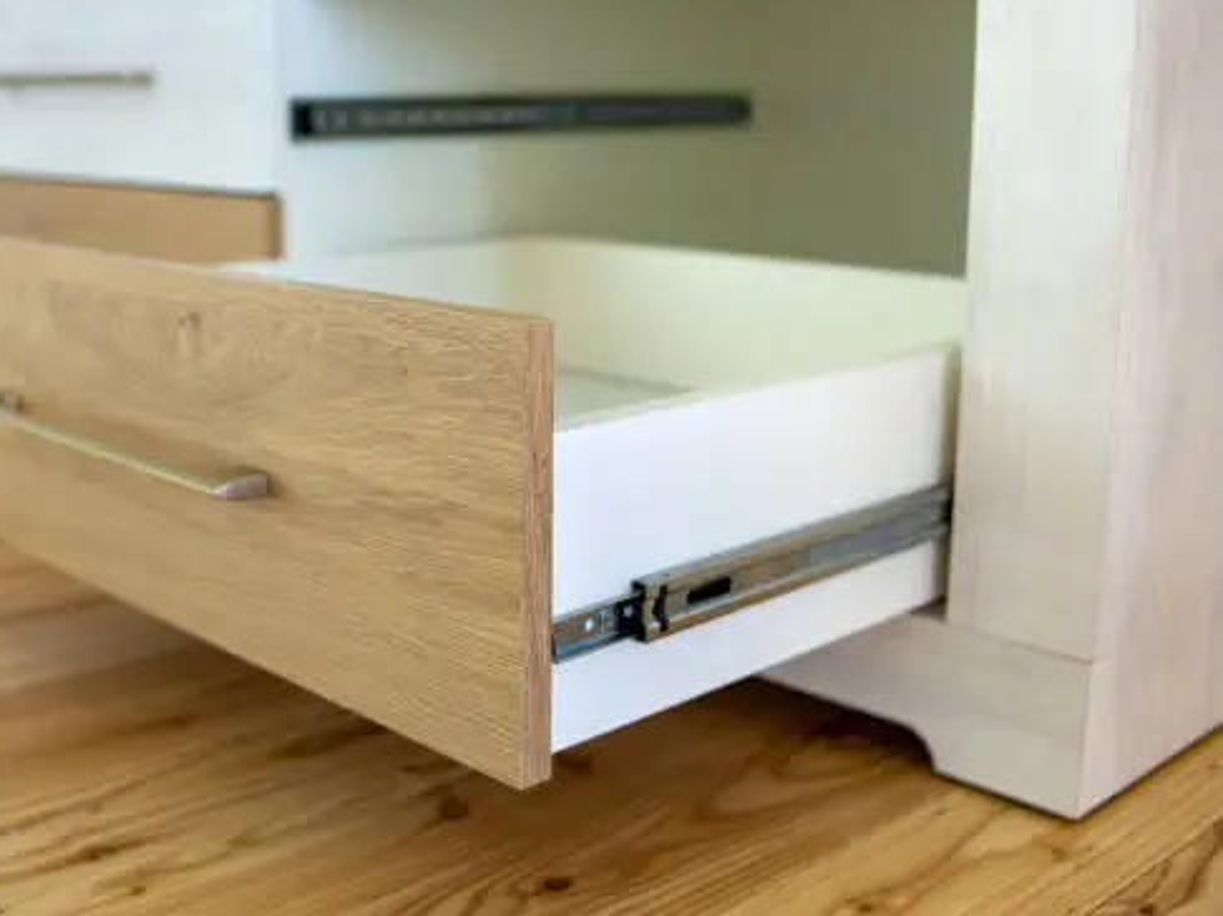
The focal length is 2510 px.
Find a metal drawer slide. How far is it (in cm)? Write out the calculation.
Position in the image: (756, 572)
Edge pixels: (554, 642), (947, 507)
Apparent size = √((947 − 554)² + (642 − 507)²) = 416 px
Real size ≈ 20.0 cm
Depth = focal length × real size / apparent size = 2510 × 20.0 / 416 = 120.7 cm
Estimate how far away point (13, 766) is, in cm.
142.5
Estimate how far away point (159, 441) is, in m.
1.289
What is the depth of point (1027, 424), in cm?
131.4
